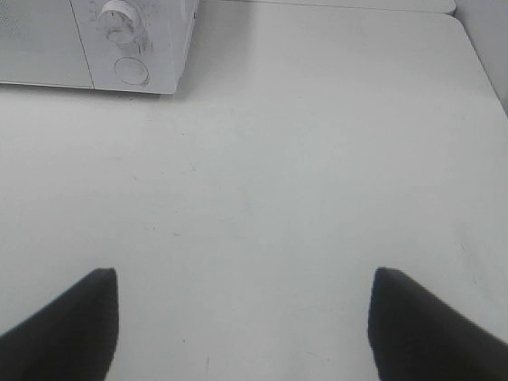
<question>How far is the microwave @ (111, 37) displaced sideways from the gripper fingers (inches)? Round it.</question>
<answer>5 inches left</answer>
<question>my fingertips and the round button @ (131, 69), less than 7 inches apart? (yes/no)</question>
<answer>No</answer>
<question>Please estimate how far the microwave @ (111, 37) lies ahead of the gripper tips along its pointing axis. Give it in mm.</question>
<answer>368 millimetres</answer>
